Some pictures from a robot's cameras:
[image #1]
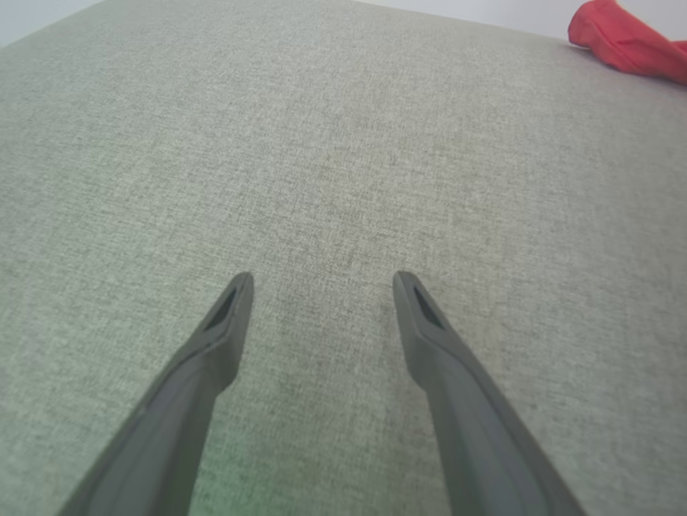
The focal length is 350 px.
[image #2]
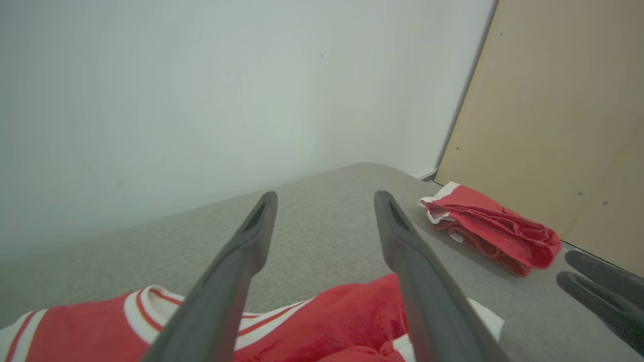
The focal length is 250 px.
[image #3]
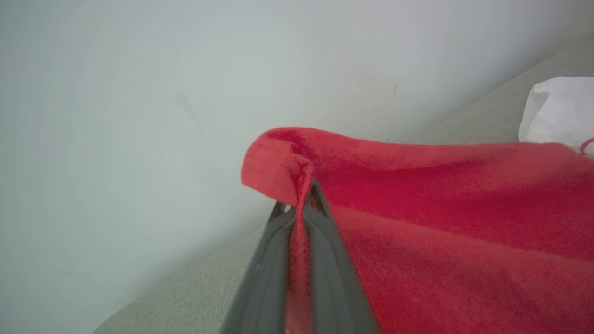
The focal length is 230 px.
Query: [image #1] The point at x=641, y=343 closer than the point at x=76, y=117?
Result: Yes
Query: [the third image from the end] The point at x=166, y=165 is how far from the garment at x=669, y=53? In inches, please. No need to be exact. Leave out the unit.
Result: 13
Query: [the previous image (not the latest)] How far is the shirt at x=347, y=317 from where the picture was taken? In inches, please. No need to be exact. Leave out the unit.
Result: 7
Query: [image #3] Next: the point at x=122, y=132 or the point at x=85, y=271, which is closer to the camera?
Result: point at x=122, y=132
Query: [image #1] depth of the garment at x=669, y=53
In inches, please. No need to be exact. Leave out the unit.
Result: 9
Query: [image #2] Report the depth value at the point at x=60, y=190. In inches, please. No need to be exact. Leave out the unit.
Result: 13
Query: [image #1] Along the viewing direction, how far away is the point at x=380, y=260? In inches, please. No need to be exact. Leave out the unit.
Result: 5
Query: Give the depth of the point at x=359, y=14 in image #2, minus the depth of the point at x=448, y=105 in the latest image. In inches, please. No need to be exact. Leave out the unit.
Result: 4
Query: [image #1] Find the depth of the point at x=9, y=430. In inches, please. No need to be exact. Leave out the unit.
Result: 4
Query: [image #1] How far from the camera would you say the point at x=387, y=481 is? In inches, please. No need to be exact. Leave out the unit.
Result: 4
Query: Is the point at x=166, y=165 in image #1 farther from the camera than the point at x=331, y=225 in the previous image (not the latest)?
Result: No
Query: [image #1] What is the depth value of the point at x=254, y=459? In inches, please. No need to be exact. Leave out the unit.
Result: 4
